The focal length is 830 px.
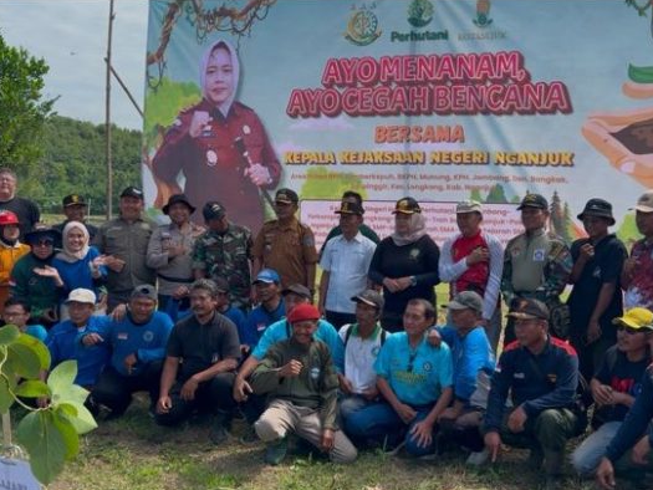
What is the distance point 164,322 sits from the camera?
6047 millimetres

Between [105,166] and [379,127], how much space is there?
7.33m

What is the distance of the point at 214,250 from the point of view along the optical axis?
249 inches

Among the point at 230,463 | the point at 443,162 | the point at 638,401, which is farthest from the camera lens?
the point at 443,162

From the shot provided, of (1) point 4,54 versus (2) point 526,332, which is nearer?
(2) point 526,332

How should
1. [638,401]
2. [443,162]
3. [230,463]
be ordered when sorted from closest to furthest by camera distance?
[638,401], [230,463], [443,162]

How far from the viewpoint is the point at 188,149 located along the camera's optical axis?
28.0 ft

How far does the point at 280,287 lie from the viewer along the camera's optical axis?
615 cm

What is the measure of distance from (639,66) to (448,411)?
10.5ft

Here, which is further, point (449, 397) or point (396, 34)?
point (396, 34)

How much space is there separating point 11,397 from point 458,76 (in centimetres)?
540

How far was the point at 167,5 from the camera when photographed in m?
8.43

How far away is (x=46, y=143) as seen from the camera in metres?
9.42

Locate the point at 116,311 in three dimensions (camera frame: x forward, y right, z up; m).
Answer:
(6.11, -1.53, -0.49)

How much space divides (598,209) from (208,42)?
179 inches

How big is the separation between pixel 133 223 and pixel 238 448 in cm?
213

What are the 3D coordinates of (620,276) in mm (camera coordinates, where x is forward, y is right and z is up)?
(5283, 1888, -204)

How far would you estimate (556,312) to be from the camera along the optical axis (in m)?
5.42

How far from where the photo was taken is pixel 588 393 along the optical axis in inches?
199

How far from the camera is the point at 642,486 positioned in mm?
4591

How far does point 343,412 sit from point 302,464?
0.45 m

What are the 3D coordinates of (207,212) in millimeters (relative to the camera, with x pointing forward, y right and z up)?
(6264, -895, 247)

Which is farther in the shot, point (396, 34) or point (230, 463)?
point (396, 34)
